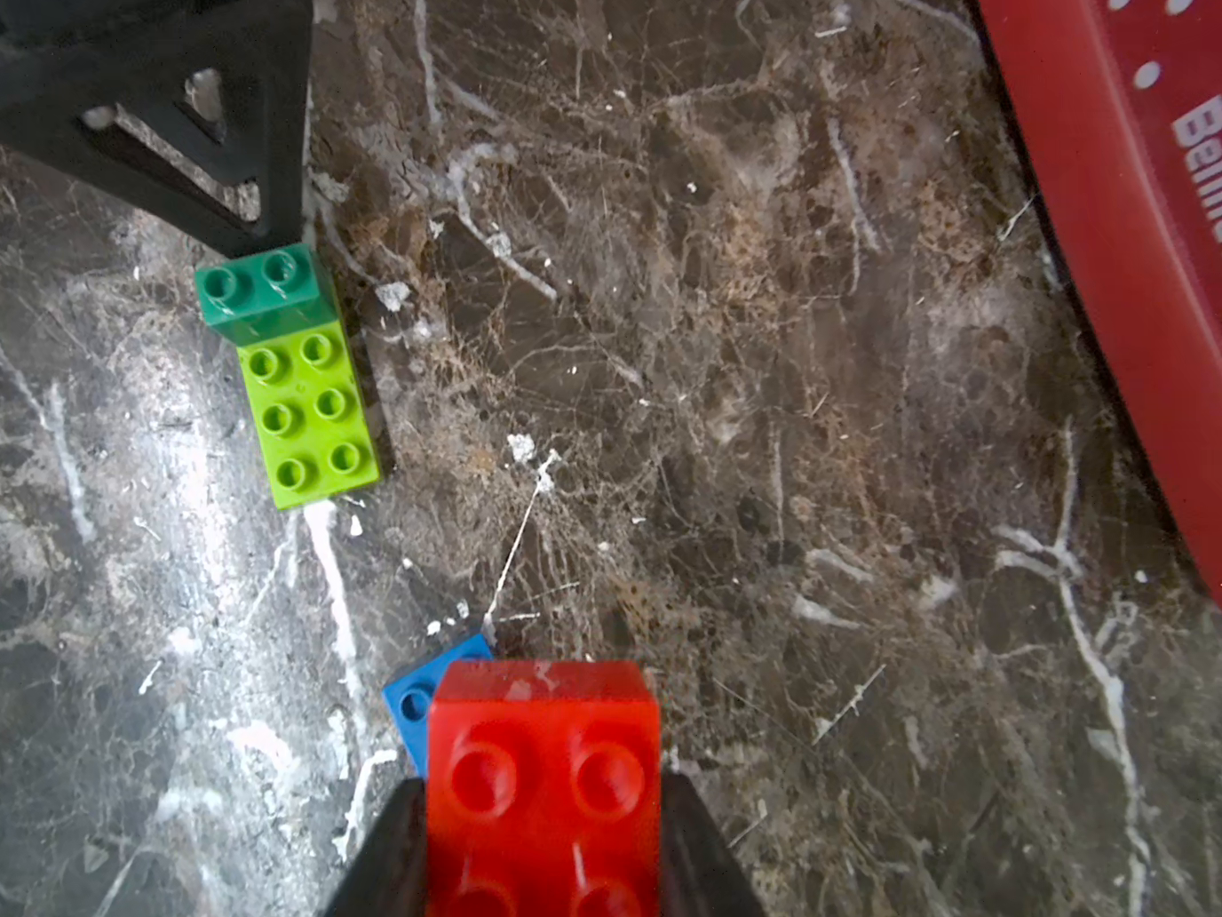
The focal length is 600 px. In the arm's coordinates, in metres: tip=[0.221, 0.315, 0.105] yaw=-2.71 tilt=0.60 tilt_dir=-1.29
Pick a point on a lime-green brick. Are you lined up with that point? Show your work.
Lime-green brick: at (309, 412)
Going straight down, the gripper lands at: (548, 809)
Error right in the picture ≈ -0.064 m
Error up in the picture ≈ 0.076 m
Picture right, in the arm's axes = (cos(yaw), sin(yaw)) = (cos(-2.71), sin(-2.71)) = (-0.908, -0.418)
Picture up, in the arm's axes = (-sin(yaw), cos(yaw)) = (0.418, -0.908)
Move = error right × picture right + error up × picture up = -0.064 × (-0.908, -0.418) + 0.076 × (0.418, -0.908) = (0.090, -0.042) m
New position = tip + move = (0.221, 0.315) + (0.090, -0.042) = (0.311, 0.273) m
Distance to move = √(0.090² + (-0.042)²) = 0.099 m
Lined up (within 0.02 m)? 0.099 ≥ 0.02, so no
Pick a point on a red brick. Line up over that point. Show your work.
Red brick: at (544, 825)
Going straight down, the gripper lands at: (548, 809)
Error right in the picture ≈ -0.003 m
Error up in the picture ≈ 0.005 m (measured parallel to the ground, though from here the point appears below the landing spot)
Picture right, in the arm's axes = (cos(yaw), sin(yaw)) = (cos(-2.71), sin(-2.71)) = (-0.908, -0.418)
Picture up, in the arm's axes = (-sin(yaw), cos(yaw)) = (0.418, -0.908)
Move = error right × picture right + error up × picture up = -0.003 × (-0.908, -0.418) + 0.005 × (0.418, -0.908) = (0.005, -0.003) m
New position = tip + move = (0.221, 0.315) + (0.005, -0.003) = (0.226, 0.312) m
Distance to move = √(0.005² + (-0.003)²) = 0.006 m
Lined up before the move (within 0.02 m)? 0.006 < 0.02, so yes
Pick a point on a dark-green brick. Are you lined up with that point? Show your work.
Dark-green brick: at (261, 293)
Going straight down, the gripper lands at: (548, 809)
Error right in the picture ≈ -0.074 m
Error up in the picture ≈ 0.104 m
Picture right, in the arm's axes = (cos(yaw), sin(yaw)) = (cos(-2.71), sin(-2.71)) = (-0.908, -0.418)
Picture up, in the arm's axes = (-sin(yaw), cos(yaw)) = (0.418, -0.908)
Move = error right × picture right + error up × picture up = -0.074 × (-0.908, -0.418) + 0.104 × (0.418, -0.908) = (0.111, -0.064) m
New position = tip + move = (0.221, 0.315) + (0.111, -0.064) = (0.332, 0.251) m
Distance to move = √(0.111² + (-0.064)²) = 0.128 m
Lined up (within 0.02 m)? 0.128 ≥ 0.02, so no
